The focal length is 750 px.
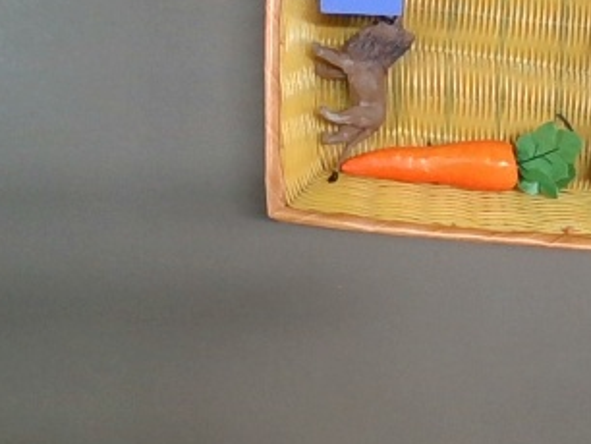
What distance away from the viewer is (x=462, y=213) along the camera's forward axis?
1.906ft

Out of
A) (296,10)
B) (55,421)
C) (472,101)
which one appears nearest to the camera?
(296,10)

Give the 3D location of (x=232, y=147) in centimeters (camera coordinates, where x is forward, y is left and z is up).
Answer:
(63.6, 5.0, 6.2)

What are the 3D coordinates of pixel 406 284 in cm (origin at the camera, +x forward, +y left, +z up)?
(64.1, -9.7, -5.4)

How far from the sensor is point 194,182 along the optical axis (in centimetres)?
64.5

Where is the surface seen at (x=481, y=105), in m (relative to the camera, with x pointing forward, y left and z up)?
(0.606, -0.155, 0.098)

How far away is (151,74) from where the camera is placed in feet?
2.075

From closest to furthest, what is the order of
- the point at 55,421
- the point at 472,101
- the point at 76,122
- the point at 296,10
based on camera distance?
the point at 296,10
the point at 472,101
the point at 76,122
the point at 55,421

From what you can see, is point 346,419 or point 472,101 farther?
point 346,419

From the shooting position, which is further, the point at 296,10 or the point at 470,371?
the point at 470,371

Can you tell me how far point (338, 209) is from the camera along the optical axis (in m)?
0.582

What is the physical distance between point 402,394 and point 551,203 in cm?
21.5

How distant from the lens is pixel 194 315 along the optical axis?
66.7 cm

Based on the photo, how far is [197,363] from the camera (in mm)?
675

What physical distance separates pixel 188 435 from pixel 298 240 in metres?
0.204

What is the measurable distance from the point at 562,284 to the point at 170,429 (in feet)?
1.211

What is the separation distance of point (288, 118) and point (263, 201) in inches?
3.62

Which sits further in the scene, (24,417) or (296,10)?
(24,417)

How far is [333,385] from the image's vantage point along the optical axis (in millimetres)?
665

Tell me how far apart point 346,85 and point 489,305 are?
22.5 centimetres

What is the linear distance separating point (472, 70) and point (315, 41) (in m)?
0.130

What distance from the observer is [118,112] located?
64.1 cm

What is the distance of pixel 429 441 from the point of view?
26.20 inches
